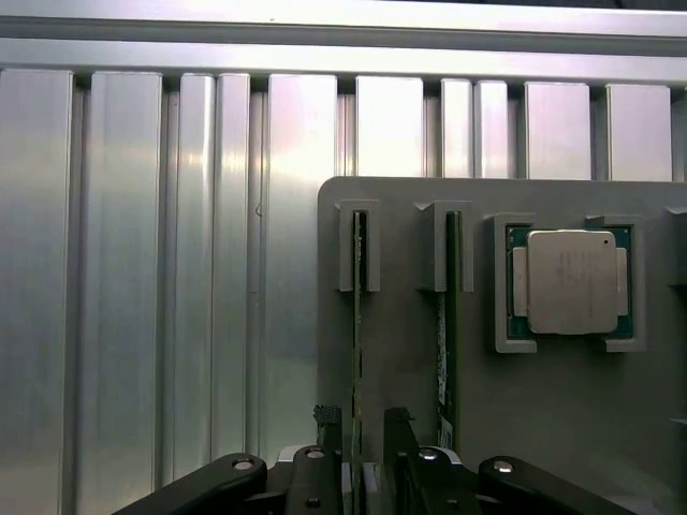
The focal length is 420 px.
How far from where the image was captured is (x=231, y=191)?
191mm

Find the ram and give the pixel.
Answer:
[357,311]

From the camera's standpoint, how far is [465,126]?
0.643 feet

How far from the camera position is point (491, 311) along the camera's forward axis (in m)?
0.180

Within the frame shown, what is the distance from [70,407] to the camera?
0.184 m

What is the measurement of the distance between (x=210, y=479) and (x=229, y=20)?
189 millimetres

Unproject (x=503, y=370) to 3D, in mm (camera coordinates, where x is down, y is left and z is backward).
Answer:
(47, -70, -183)

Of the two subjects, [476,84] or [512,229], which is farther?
[476,84]

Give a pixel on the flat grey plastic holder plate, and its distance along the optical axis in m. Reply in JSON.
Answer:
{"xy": [397, 322], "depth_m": 0.182}

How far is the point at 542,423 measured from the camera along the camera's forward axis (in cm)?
18.3

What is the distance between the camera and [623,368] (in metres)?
0.186

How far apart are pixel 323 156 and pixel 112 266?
0.106 m

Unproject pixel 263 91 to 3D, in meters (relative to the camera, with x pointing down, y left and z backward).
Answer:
(-0.080, 0.037, -0.196)

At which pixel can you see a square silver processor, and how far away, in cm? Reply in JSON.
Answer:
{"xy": [571, 280], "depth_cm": 17.2}

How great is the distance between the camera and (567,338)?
7.27 inches

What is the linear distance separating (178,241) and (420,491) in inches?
5.78

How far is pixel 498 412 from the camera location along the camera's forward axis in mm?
182

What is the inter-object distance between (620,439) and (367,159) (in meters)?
0.168
